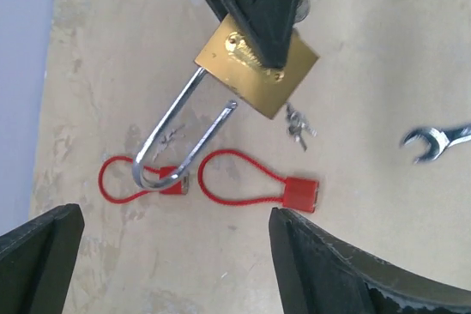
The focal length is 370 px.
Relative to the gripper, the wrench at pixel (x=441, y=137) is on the right.
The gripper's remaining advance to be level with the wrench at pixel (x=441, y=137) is 16cm.
